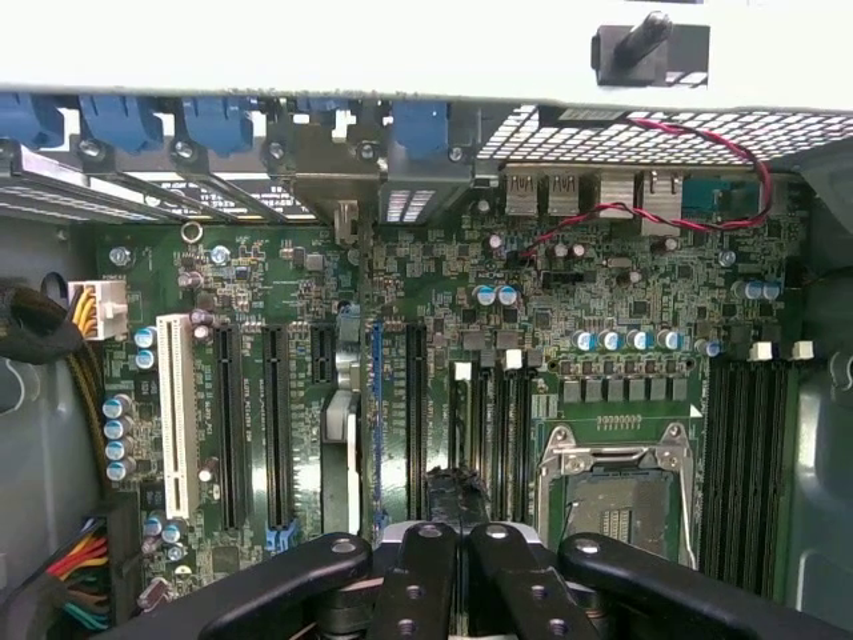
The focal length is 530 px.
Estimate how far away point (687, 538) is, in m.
0.248
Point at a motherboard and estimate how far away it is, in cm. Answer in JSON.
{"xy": [300, 379], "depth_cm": 23.1}
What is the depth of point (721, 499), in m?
0.251
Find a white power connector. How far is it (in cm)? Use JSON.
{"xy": [111, 292], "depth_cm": 20.8}
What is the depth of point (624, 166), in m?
0.200
